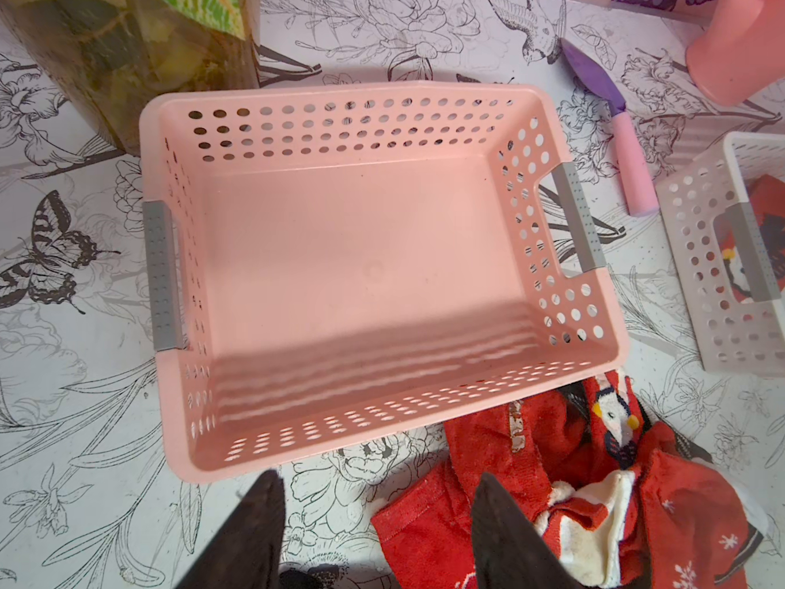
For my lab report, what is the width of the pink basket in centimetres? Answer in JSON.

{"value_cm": 29.2}

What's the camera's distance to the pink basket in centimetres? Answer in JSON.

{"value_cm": 31.4}

